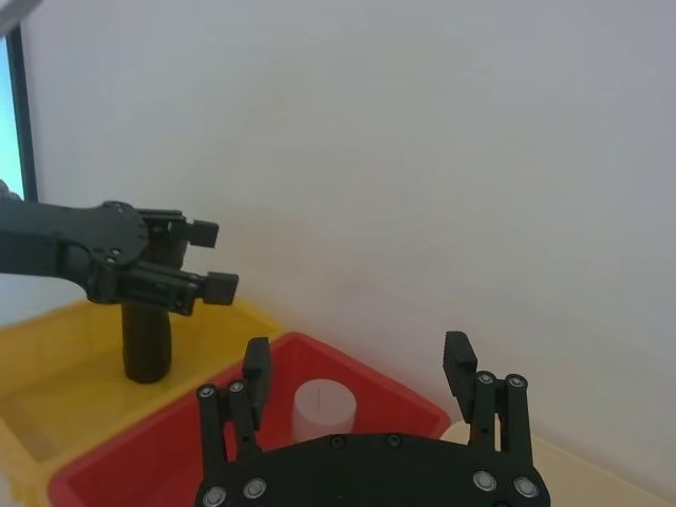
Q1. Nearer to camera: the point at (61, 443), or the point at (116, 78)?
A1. The point at (61, 443) is closer to the camera.

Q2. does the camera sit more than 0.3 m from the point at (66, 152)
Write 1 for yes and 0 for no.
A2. 1

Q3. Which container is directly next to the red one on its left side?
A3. The yellow container is directly next to the red one on its left side.

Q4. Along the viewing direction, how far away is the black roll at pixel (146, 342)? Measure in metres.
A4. 0.401 m or so.

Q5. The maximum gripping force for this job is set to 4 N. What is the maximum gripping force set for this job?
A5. The maximum gripping force is set to 4 N.

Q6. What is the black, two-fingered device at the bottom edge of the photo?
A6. A robot gripper

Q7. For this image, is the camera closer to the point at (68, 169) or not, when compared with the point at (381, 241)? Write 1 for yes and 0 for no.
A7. 0

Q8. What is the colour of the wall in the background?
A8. White or light grey

